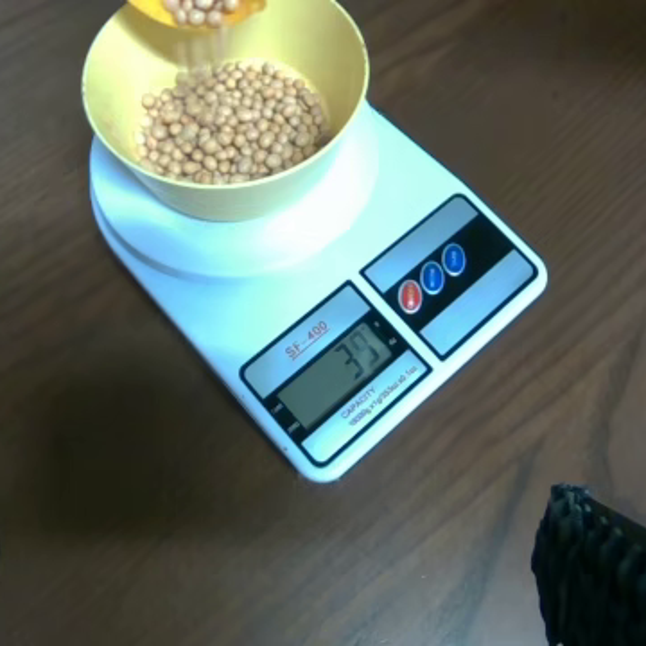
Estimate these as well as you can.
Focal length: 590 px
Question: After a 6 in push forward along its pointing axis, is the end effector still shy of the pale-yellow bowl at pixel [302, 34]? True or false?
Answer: true

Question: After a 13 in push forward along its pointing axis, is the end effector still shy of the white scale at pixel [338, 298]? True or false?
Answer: false

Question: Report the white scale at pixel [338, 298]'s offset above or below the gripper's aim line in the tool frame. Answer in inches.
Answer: The up/down offset of the white scale at pixel [338, 298] from the tool axis, in the gripper's own frame, is 1.4 in down.

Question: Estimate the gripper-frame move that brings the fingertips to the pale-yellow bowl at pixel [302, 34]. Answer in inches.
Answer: The hand-frame displacement from the fingertips to the pale-yellow bowl at pixel [302, 34] is 0.6 in right, 2.9 in up and 9.1 in forward.

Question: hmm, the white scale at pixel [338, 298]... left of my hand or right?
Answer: It's right for the white scale at pixel [338, 298].

